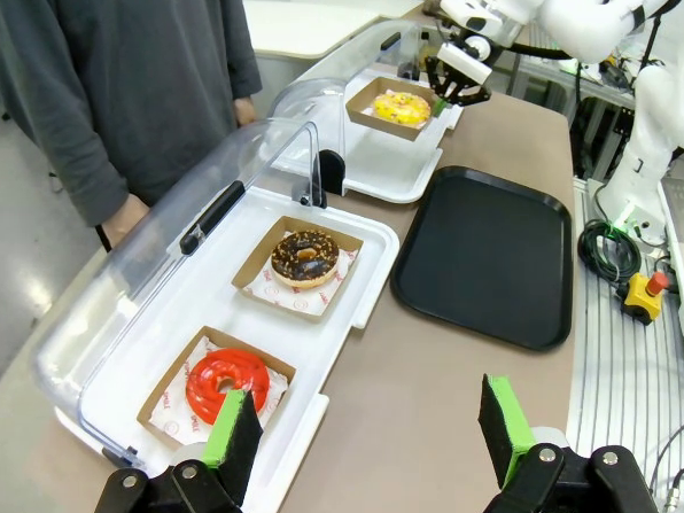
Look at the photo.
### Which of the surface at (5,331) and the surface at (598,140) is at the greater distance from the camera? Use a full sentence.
Between the surface at (598,140) and the surface at (5,331), the one that lies farther from the camera is the surface at (598,140).

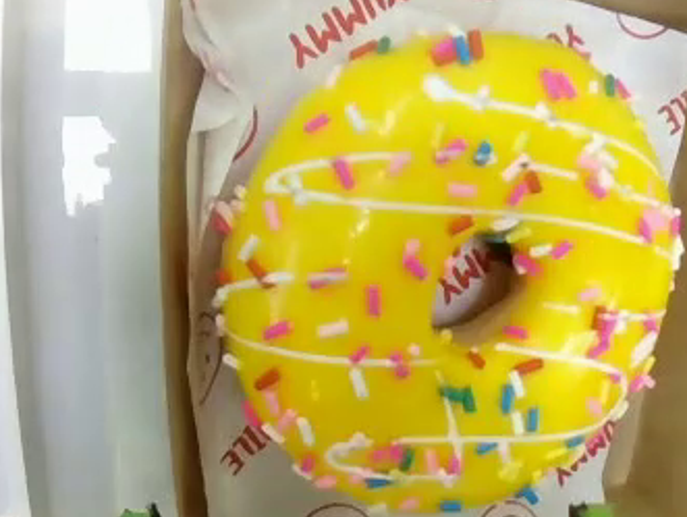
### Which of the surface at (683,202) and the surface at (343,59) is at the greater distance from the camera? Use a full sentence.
Between the surface at (343,59) and the surface at (683,202), the one that lies farther from the camera is the surface at (683,202).

